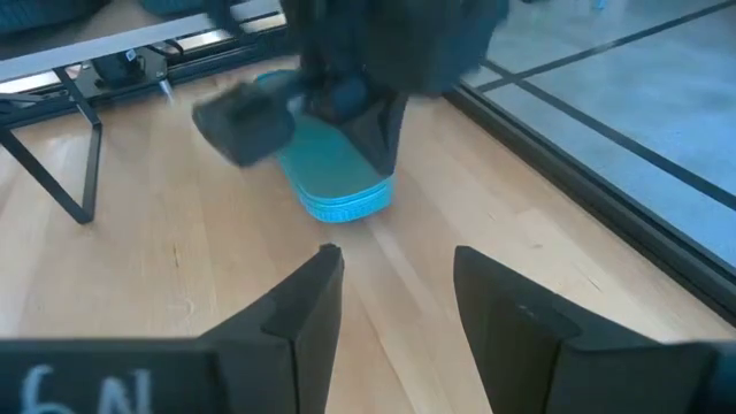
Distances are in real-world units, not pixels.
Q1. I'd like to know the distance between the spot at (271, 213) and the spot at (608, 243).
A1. 27.2 cm or so.

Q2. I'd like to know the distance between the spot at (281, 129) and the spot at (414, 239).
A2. 15.3 cm or so.

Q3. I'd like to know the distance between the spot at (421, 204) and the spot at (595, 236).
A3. 13.5 cm or so.

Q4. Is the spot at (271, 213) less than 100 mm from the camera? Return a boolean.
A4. false

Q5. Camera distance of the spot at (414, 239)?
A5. About 29.6 cm.

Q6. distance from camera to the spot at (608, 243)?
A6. Close to 27.6 cm.

